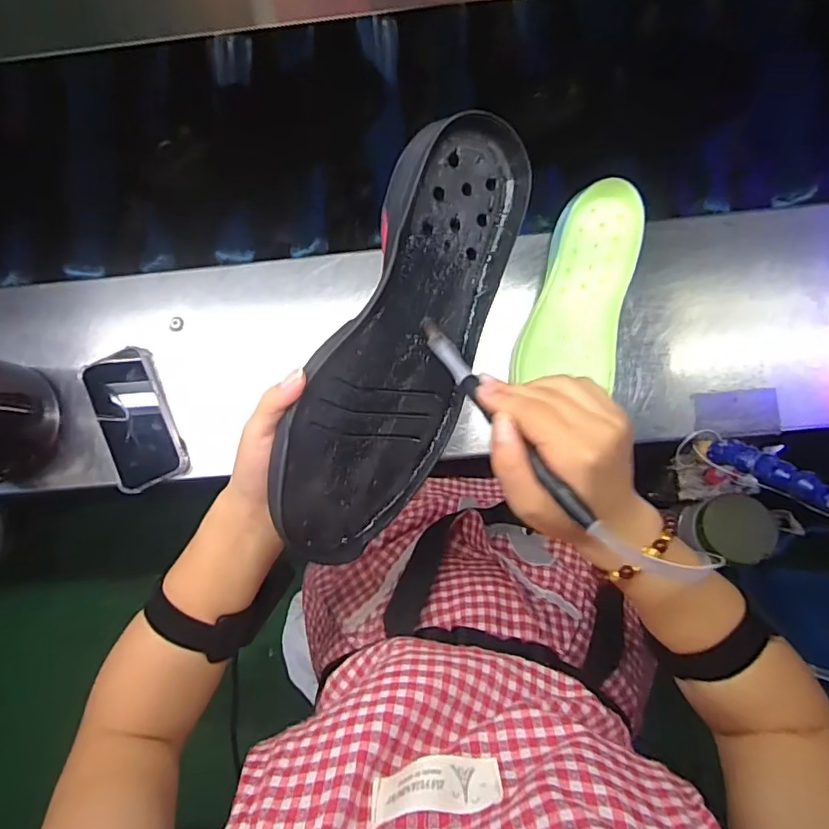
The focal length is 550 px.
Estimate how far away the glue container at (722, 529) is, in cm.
61.3
